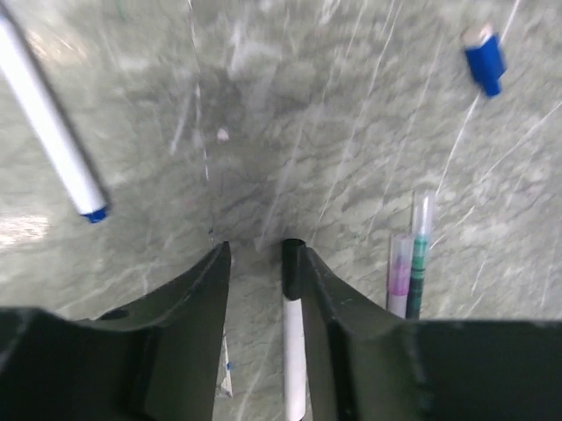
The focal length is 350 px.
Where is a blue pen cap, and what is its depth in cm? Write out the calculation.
Location: (483, 52)
Edges: (476, 27), (495, 94)
Size in the image = sqrt((495 - 476)^2 + (94 - 27)^2) = 70 px
True size ≈ 3.9 cm
Distance from the camera = focal length * true size / size in the image = 350 * 3.9 / 70 = 19.5 cm
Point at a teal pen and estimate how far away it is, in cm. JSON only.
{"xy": [424, 199], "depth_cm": 20.6}
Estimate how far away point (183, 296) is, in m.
0.088
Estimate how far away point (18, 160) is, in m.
0.124
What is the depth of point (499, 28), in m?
0.194
